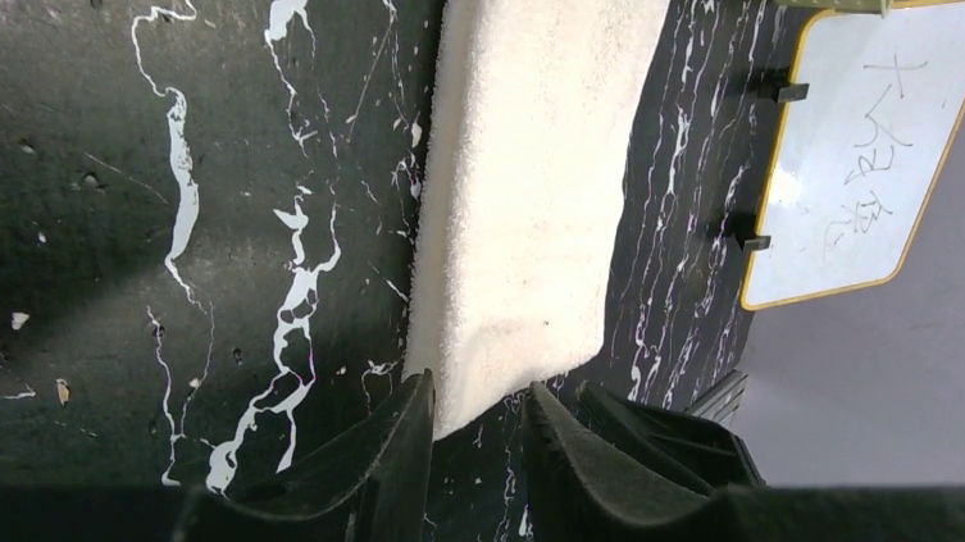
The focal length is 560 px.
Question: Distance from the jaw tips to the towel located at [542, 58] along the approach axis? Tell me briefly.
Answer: Approximately 15.5cm.

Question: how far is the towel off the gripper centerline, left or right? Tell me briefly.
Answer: It's 2.7cm right.

